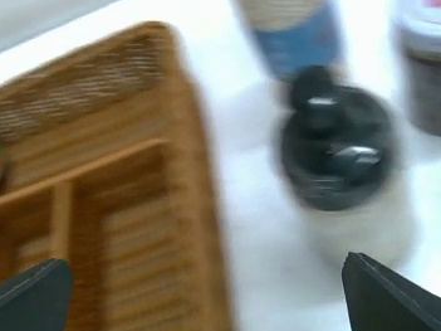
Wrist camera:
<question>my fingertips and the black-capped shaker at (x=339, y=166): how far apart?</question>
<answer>9.6 centimetres</answer>
